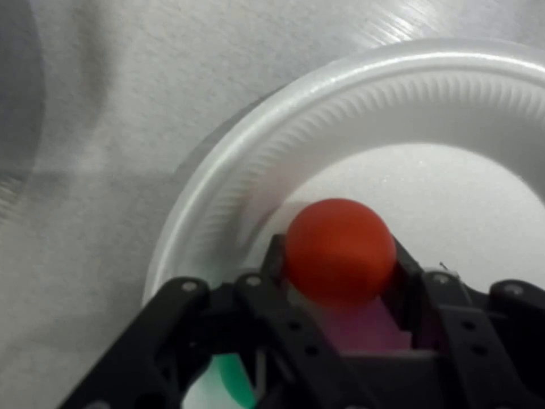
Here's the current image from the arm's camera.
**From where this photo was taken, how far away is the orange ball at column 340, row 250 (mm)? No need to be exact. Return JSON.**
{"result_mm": 142}

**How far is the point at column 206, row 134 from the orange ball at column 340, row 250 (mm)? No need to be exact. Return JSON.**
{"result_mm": 70}

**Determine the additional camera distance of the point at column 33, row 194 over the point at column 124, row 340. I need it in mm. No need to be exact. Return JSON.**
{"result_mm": 65}

